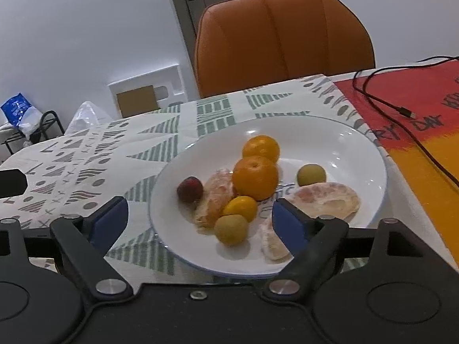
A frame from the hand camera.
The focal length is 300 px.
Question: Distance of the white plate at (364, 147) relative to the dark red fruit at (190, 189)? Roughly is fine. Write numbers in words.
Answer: Sixteen centimetres.

